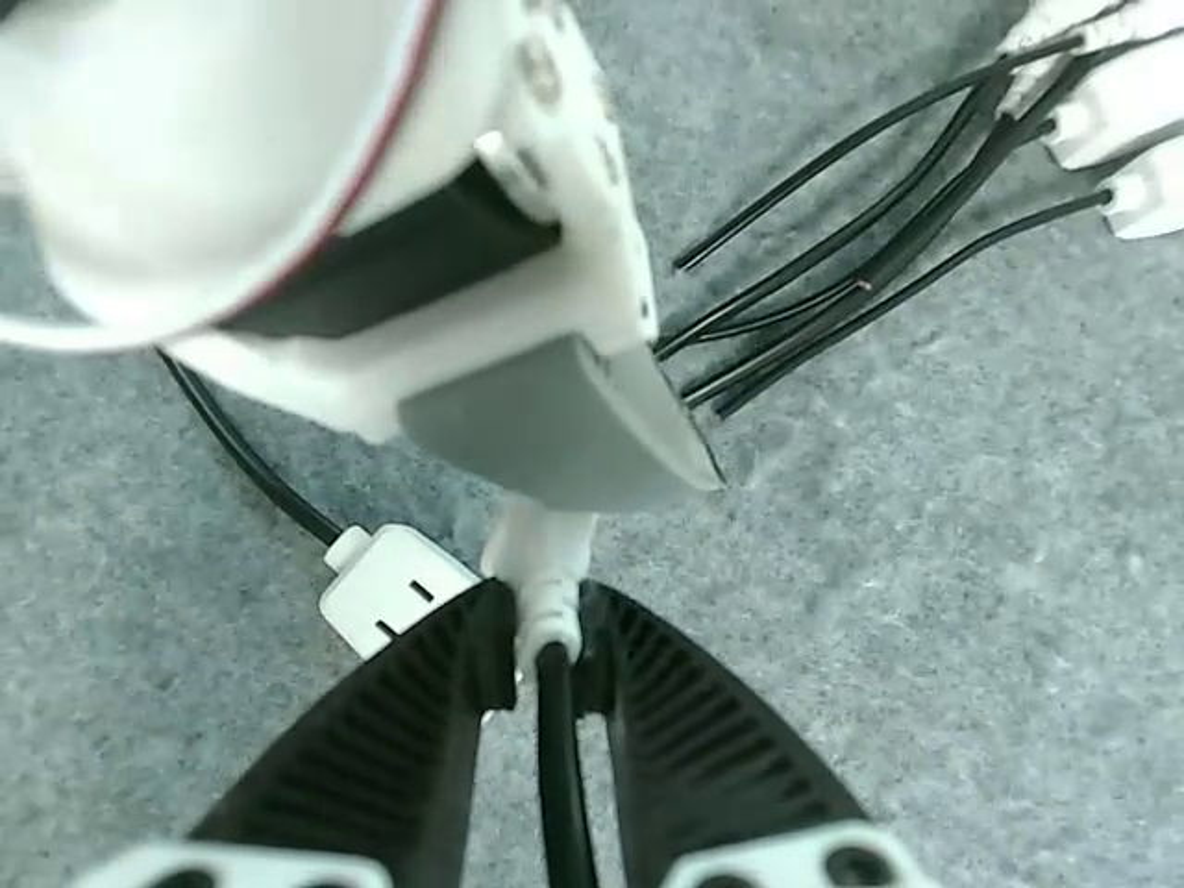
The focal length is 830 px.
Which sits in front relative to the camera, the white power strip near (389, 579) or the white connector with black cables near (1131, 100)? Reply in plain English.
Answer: Should be the white power strip.
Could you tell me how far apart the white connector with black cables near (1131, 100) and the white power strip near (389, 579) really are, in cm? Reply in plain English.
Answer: I get 23.5 cm.
